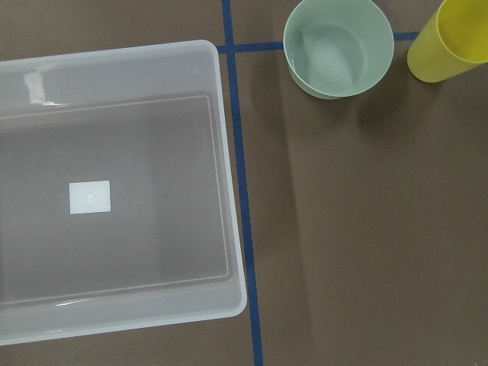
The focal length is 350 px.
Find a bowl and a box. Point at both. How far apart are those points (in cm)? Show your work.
Bowl: at (339, 47), depth ≈ 42.8 cm
Box: at (152, 252), depth ≈ 40.0 cm
Gap across the image ≈ 32.6 cm
Depth gap = 42.8 − 40.0 = 2.8 cm
Total distance = √(gap across the image² + depth gap²) = √(32.6² + 2.8²) = 32.7 cm
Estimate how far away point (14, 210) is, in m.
0.399
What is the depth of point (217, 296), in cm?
37.9
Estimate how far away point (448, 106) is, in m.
0.426
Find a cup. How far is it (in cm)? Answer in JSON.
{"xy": [450, 37], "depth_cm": 41.9}
